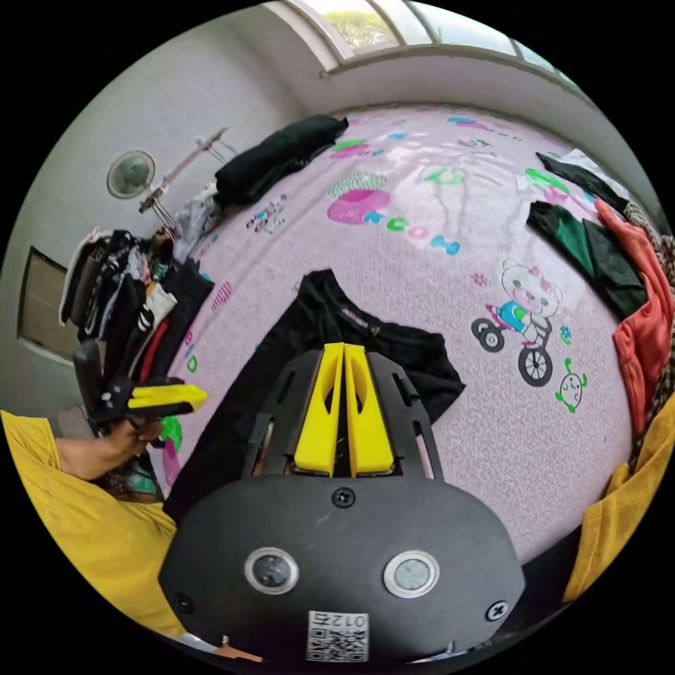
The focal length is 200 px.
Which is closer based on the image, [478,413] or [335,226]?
[478,413]

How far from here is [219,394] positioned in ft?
1.085

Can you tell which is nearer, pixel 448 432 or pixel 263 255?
pixel 448 432

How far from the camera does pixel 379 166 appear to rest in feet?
1.293

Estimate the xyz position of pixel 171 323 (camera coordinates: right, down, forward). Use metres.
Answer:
(-0.478, -0.055, 0.444)

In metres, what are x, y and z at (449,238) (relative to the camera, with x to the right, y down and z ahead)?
(0.178, -0.169, 0.263)

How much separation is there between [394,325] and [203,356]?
40.2 centimetres

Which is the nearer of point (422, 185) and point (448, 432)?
point (448, 432)

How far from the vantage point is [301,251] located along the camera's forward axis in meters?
0.367

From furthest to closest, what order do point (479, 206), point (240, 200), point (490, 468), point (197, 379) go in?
point (240, 200), point (197, 379), point (479, 206), point (490, 468)

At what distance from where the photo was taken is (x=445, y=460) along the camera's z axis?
0.593ft

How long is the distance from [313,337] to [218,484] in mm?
331

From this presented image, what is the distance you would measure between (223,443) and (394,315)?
35.0cm

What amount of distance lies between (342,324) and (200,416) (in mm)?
349

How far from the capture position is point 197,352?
39.4 cm

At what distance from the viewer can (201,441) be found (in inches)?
12.16

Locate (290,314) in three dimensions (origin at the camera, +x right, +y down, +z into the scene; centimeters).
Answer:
(-7.8, -4.5, 30.6)

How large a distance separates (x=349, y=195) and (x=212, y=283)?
41.7 centimetres

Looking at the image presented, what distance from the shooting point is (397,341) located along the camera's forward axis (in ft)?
0.779

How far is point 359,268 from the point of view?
0.302 meters

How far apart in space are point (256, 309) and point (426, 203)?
1.276ft

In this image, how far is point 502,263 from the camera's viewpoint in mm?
219

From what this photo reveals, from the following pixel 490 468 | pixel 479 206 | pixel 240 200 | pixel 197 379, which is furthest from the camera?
pixel 240 200
